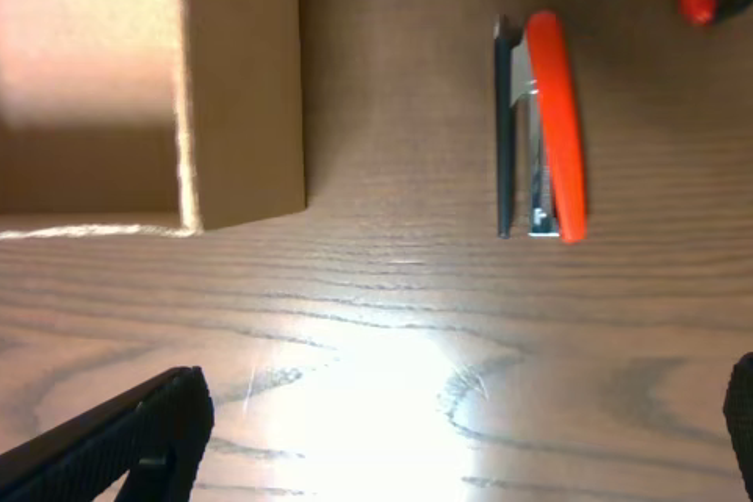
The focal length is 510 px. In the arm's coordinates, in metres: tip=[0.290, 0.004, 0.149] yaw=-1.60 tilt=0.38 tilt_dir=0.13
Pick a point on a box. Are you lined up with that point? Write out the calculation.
Box: pixel (130, 89)
Going straight down, the gripper lands at: (472, 272)
Gap right in the picture ≈ -0.178 m
Gap up in the picture ≈ 0.092 m
Picture right, in the arm's axes = (cos(yaw), sin(yaw)) = (cos(-1.60), sin(-1.60)) = (-0.029, -1.000)
Picture up, in the arm's axes = (-sin(yaw), cos(yaw)) = (1.000, -0.029)
Move = gap right * picture right + gap up * picture up = -0.178 * (-0.029, -1.000) + 0.092 * (1.000, -0.029) = (0.097, 0.175) m
New position = tip + move = (0.290, 0.004) + (0.097, 0.175) = (0.387, 0.179) m
Length of the move = sqrt(0.097^2 + 0.175^2) = 0.200 m
Lined up (within 0.02 m)? 0.200 >= 0.02, so no
